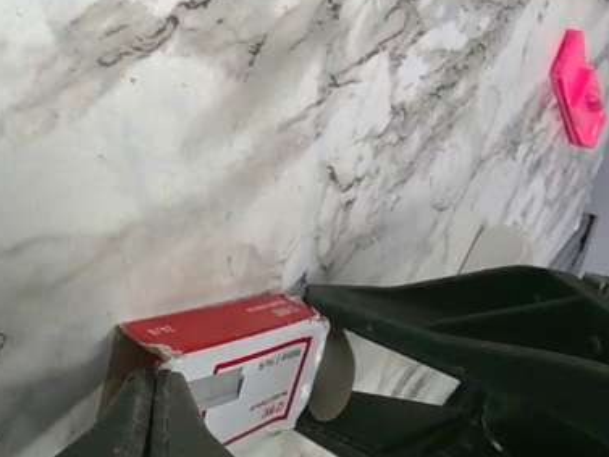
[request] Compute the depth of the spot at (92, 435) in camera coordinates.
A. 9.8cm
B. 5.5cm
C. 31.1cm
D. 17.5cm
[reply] A.
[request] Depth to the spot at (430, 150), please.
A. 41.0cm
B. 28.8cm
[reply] B.
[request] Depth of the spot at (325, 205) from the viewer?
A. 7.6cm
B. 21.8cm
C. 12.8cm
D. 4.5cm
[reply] B.
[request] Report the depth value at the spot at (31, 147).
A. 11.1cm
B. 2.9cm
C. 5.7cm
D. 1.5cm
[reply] A.
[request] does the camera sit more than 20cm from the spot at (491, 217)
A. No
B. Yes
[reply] B.
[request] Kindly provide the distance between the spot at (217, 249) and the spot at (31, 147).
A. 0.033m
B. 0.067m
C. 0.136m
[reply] B.
